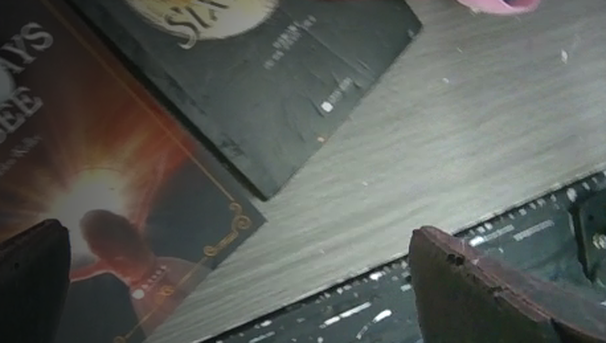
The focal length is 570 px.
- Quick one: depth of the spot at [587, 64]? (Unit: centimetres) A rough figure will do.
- 46 cm.
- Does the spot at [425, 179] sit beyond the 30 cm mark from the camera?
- Yes.
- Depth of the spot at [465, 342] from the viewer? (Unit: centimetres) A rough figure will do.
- 11 cm.
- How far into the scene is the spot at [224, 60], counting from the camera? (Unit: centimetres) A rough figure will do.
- 31 cm.
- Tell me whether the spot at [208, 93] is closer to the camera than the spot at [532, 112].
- Yes.
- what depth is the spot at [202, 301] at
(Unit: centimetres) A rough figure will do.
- 34 cm.
